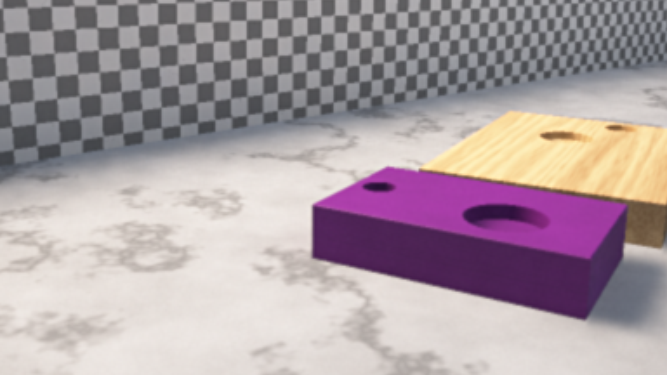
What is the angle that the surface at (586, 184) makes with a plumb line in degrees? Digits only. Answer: 88
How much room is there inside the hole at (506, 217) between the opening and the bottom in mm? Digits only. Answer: 8
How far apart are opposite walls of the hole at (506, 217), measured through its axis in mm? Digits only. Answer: 39
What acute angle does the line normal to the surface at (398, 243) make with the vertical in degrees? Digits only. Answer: 90
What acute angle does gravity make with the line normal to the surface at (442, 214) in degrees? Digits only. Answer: 0
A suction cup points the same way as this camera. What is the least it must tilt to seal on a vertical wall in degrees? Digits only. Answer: 17
